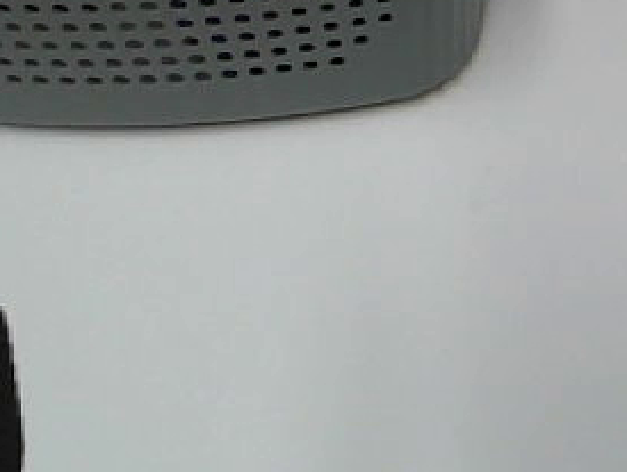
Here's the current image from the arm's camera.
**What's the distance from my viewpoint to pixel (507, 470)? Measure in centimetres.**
35.8 centimetres

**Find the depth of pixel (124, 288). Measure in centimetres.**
41.1 centimetres

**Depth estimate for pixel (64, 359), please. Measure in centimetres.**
40.1 centimetres

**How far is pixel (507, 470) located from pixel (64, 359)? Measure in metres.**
0.152 metres

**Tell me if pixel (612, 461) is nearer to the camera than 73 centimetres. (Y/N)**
Y

